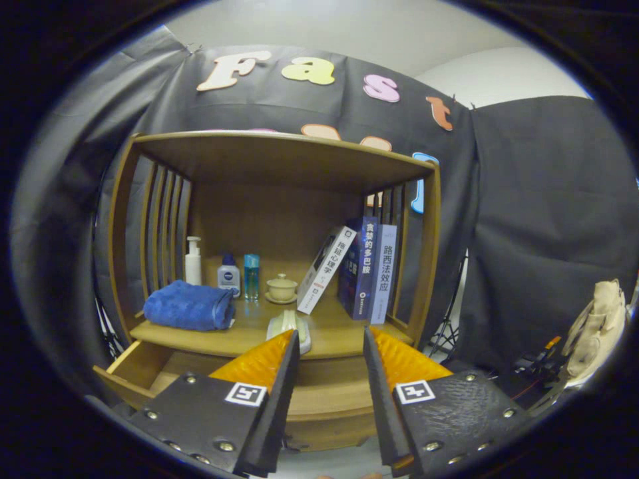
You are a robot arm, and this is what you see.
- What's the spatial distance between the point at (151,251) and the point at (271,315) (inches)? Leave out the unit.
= 13.0
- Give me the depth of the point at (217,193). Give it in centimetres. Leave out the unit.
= 60.4
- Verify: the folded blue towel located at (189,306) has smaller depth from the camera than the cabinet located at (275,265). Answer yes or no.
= yes
